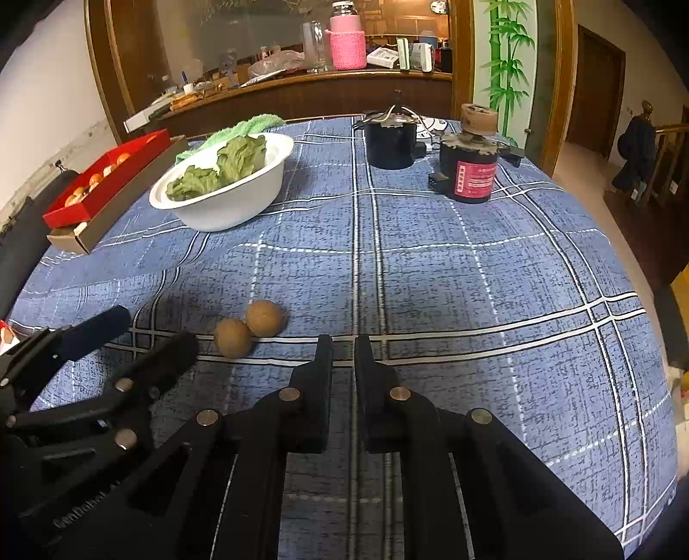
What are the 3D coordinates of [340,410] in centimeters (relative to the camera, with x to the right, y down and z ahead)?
(0.0, 6.4, 11.9)

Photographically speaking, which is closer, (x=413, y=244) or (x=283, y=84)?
(x=413, y=244)

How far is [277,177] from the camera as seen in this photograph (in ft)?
0.710

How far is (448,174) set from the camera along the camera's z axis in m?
0.215

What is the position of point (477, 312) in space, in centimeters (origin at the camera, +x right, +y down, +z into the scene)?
(8.3, 1.9, 14.4)

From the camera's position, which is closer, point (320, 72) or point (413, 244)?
point (413, 244)

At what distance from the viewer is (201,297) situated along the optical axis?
6.76 inches

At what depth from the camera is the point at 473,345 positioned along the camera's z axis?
0.132 m

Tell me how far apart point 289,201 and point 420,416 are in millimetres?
226

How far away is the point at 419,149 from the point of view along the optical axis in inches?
10.68

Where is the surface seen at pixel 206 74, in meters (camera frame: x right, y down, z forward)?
(-0.500, -0.767, 0.663)

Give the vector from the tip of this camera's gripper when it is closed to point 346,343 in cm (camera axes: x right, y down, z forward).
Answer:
(0.2, -0.2, 1.3)

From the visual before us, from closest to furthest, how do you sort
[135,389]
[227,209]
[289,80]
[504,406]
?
[135,389]
[504,406]
[227,209]
[289,80]

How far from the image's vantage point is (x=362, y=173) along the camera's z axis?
271mm

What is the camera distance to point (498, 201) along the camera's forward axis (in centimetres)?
21.1

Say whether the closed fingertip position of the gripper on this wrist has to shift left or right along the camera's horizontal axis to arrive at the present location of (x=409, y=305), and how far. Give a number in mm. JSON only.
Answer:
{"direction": "right", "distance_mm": 40}

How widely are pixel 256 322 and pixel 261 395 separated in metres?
0.041

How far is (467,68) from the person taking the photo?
386mm

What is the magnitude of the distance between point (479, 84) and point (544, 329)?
708 millimetres

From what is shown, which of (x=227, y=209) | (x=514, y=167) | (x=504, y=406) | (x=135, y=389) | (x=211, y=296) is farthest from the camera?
(x=514, y=167)

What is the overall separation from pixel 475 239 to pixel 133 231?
0.382 metres

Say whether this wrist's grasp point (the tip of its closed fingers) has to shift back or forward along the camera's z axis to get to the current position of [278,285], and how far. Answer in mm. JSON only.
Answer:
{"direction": "forward", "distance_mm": 46}

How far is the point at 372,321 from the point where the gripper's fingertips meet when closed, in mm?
30

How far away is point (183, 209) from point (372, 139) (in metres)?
0.203

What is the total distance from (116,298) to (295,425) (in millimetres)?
229

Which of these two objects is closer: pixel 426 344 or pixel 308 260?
pixel 426 344

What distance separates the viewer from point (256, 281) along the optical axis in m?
0.178
